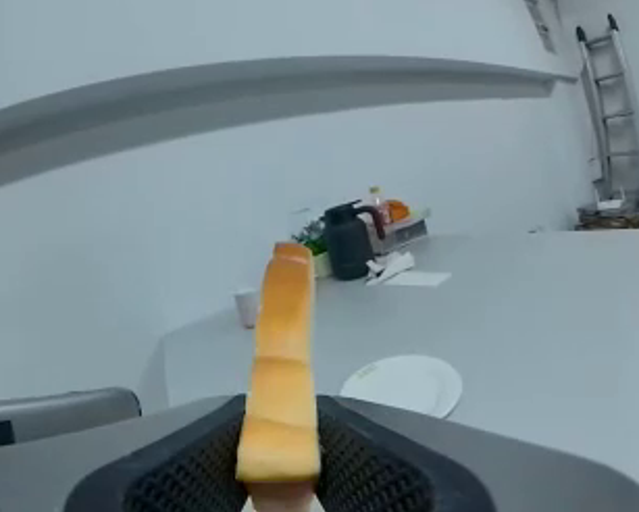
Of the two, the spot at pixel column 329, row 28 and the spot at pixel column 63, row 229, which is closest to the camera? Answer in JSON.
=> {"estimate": "spot at pixel column 63, row 229"}
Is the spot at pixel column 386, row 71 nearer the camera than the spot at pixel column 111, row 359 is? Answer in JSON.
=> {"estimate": false}
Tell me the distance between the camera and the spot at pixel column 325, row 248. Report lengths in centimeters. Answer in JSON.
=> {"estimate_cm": 101.0}
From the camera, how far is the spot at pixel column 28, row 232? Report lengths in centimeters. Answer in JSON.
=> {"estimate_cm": 66.2}
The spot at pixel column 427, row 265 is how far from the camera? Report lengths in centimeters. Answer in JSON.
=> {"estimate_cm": 83.1}
